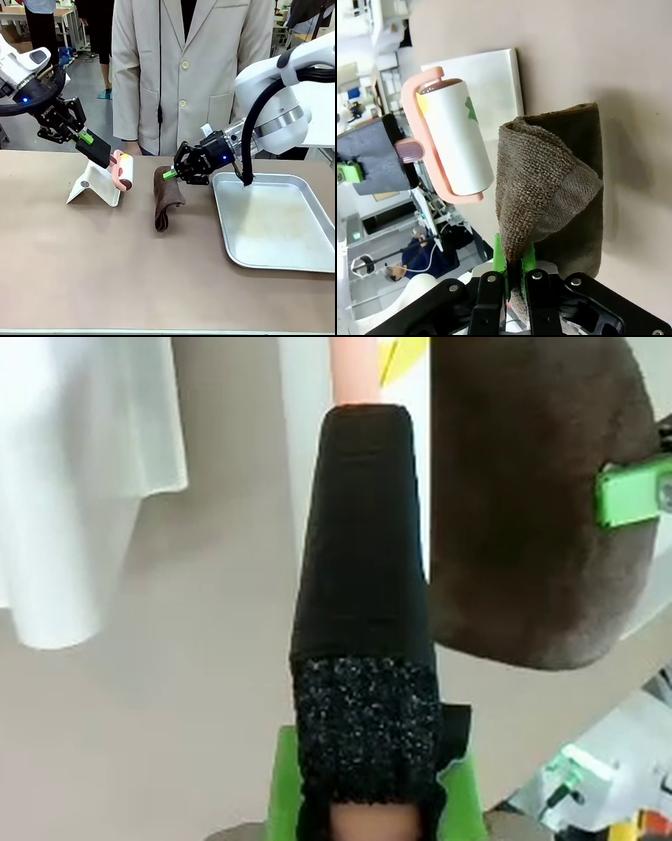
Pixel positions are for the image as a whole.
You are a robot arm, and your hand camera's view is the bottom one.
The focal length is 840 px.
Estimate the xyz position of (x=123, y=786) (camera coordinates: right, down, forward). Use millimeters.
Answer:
(-97, 92, 371)

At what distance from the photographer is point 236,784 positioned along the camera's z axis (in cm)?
42.0

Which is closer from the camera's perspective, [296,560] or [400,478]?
[400,478]

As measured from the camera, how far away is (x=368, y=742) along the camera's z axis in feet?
0.368

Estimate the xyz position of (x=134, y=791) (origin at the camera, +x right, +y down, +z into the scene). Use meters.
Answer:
(-0.093, 0.096, 0.378)

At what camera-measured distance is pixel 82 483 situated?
0.220 metres

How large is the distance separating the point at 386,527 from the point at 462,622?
25.3 cm

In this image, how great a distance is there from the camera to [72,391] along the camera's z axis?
0.211m

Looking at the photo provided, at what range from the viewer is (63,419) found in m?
0.203

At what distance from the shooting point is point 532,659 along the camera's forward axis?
1.219 ft

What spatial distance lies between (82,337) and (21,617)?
0.080 meters

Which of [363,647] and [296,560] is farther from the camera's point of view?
[296,560]

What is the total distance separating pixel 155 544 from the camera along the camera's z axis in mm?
339

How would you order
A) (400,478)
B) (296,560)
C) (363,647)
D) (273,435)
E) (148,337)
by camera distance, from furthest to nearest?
1. (296,560)
2. (273,435)
3. (148,337)
4. (400,478)
5. (363,647)

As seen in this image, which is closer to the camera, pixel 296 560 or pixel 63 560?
pixel 63 560

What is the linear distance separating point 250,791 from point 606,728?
57.0 cm

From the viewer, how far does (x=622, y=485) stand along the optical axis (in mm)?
319

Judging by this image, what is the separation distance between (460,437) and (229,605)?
0.127m

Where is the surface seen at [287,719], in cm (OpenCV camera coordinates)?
(-2.4, 6.7, 42.7)

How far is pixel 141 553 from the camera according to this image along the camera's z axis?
337 millimetres

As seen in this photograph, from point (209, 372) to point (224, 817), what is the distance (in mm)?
227

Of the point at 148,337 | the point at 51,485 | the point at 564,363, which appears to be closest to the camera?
the point at 51,485

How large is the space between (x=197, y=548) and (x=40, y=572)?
0.142 metres
